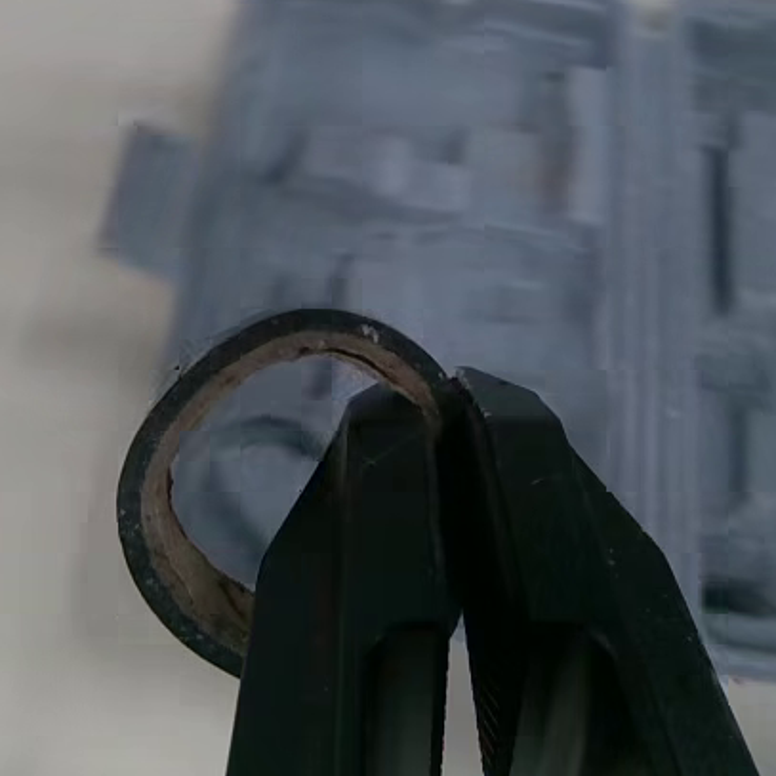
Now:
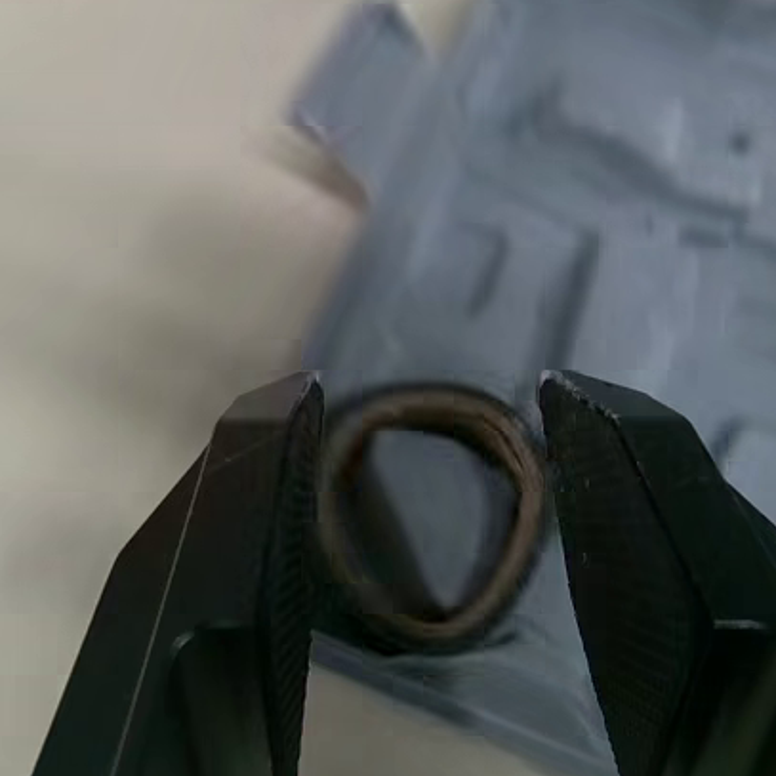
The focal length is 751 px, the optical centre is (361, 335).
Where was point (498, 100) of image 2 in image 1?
[263, 153]
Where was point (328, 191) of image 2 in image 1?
[150, 263]
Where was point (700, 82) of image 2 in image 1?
[423, 88]
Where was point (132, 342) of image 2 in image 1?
[38, 424]
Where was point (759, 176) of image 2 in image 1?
[466, 177]
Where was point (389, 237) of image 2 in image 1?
[198, 305]
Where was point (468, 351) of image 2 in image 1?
[271, 374]
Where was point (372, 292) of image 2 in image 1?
[195, 351]
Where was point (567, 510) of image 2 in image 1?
on the gripper
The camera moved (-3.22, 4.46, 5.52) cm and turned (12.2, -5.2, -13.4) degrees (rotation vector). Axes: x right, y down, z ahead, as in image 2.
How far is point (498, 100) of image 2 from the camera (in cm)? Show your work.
Same point in image 1: (263, 153)
Lens distortion: small
Corrected for the turn = (263, 153) rotated by (-12.2, 5.2, 13.4) degrees = (358, 306)
Parallax in y = 306 − 100 = 206 px
Pixels from centre = 306 − 335 = -29 px
Depth = (focal length × move down − pixels from centre × move ahead) / parallax = (751 × 4.46 − (-29) × 5.52) / 206 = (3349.46 − (-160.08)) / 206 = 3509.54 / 206 = 17.0 cm
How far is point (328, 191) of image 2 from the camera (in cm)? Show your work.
Same point in image 1: (150, 263)
Lens distortion: small
Corrected for the turn = (150, 263) rotated by (-12.2, 5.2, 13.4) degrees = (226, 384)
Parallax in y = 384 − 191 = 193 px
Pixels from centre = 384 − 335 = 49 px
Depth = (focal length × move down − pixels from centre × move ahead) / parallax = (751 × 4.46 − 49 × 5.52) / 193 = (3349.46 − 270.48) / 193 = 3078.98 / 193 = 16.0 cm
